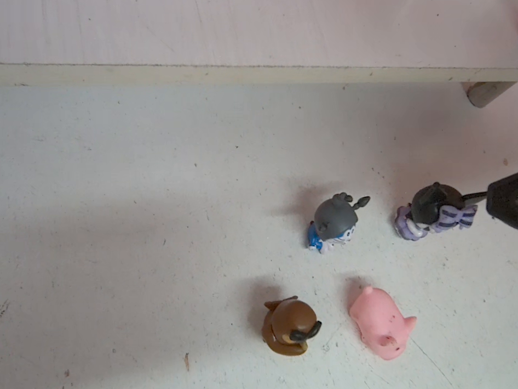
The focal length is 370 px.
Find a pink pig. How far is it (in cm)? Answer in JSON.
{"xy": [384, 328], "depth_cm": 24.5}
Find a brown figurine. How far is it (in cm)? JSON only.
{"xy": [293, 323], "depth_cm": 20.9}
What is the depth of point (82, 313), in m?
0.214
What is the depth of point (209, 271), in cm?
24.5
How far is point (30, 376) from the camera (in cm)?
19.8
